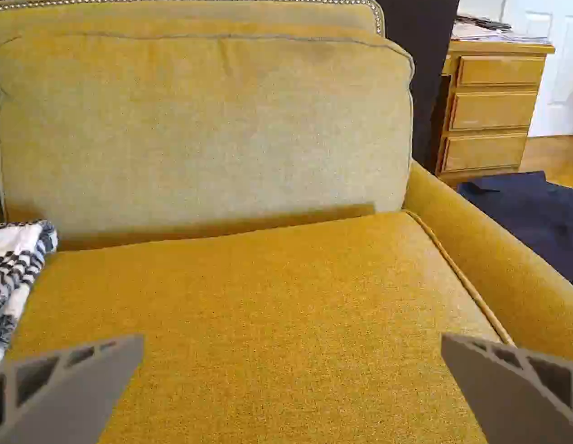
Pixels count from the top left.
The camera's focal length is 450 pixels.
### Need depth of pixel column 178, row 298 from the camera.
Options: 28.6 inches | 16.8 inches | 48.8 inches
16.8 inches

### Need depth of pixel column 154, row 201 from the camera.
Options: 23.6 inches | 14.8 inches
23.6 inches

### Need depth of pixel column 282, row 374 from the camera.
Options: 6.2 inches | 13.5 inches
13.5 inches

### Need depth of pixel column 111, row 351 from the camera.
Options: 6.2 inches | 3.8 inches
3.8 inches

### Need depth of pixel column 401, row 127 from the camera.
Options: 27.9 inches | 19.3 inches | 13.3 inches | 9.2 inches
27.9 inches

### Need depth of pixel column 333, row 71 from the camera.
Options: 73.0 inches | 43.1 inches | 15.1 inches | 25.5 inches
25.5 inches

### Estimate the distance between the camera and pixel column 279, row 373.
Options: 6.9 inches | 13.5 inches
13.5 inches

### need distance pixel column 401, row 127 to pixel column 178, row 298
Options: 18.3 inches | 28.2 inches | 11.9 inches
18.3 inches

